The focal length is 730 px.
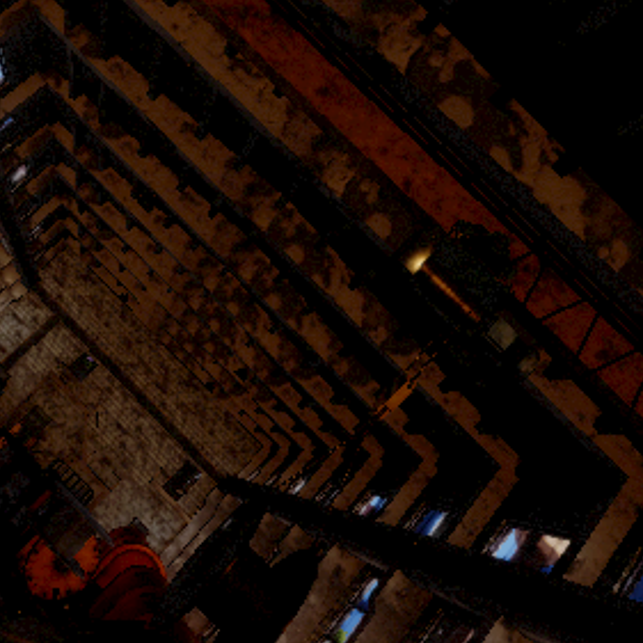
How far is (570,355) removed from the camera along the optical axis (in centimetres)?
932

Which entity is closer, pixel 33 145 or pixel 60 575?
pixel 60 575

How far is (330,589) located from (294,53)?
1767 centimetres

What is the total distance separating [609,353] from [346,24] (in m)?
5.60

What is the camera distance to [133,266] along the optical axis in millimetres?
35630

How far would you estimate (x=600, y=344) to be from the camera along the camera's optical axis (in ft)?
31.2

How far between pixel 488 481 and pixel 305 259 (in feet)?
23.1

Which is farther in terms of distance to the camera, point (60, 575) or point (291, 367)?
point (291, 367)

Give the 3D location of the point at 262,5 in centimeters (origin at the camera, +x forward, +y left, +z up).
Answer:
(887, 76, 406)

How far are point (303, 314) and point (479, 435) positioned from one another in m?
6.57

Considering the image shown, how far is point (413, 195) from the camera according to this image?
9082 mm

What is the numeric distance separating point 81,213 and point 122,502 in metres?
17.3

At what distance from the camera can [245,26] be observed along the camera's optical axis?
8758 mm

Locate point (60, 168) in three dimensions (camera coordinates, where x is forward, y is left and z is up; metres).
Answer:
(30.75, 11.71, 6.85)

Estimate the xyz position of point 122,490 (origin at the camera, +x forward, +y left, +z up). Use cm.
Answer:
(4289, 1169, -947)

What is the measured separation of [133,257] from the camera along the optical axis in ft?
117

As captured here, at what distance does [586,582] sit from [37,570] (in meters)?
12.3

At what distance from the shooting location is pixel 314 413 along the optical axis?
107 feet

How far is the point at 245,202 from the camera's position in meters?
19.0

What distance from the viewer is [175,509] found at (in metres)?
42.3
